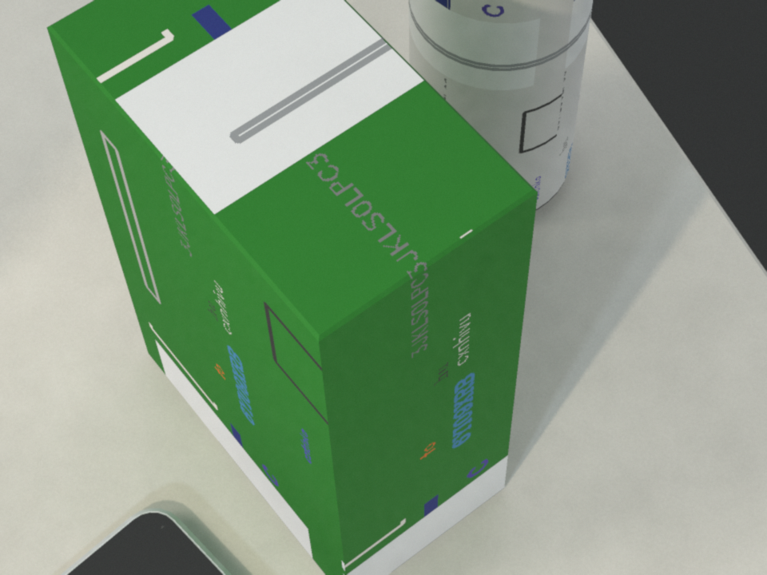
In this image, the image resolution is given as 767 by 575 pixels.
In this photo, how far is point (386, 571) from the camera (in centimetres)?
46.2

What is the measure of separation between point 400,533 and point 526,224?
0.13 meters

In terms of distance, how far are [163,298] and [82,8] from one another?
0.09 m

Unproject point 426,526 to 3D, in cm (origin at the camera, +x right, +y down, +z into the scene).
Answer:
(1.2, 6.8, 45.7)

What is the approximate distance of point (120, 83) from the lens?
14.08 inches

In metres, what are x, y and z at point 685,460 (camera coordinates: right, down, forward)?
(0.091, 0.052, 0.483)

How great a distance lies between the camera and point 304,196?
34.2 cm

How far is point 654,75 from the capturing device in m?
1.44

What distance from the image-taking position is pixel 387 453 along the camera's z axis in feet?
1.30

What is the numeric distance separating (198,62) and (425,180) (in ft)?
0.20

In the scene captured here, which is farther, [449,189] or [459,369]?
[459,369]

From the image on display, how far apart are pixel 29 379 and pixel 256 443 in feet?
0.32

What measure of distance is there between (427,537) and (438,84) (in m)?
0.13

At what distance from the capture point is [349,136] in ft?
1.15

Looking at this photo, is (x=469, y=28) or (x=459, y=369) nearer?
(x=459, y=369)

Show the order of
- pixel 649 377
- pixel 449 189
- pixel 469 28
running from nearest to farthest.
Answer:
pixel 449 189 < pixel 469 28 < pixel 649 377

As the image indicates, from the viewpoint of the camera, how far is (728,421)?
0.49 m

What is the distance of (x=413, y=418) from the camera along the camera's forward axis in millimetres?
390

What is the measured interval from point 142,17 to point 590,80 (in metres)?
0.23

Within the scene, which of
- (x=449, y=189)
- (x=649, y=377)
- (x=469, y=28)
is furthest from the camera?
(x=649, y=377)

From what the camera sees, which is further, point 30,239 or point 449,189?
point 30,239

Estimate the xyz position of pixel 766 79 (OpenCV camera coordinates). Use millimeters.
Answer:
(340, -185, 1432)

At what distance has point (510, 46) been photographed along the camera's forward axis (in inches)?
17.51
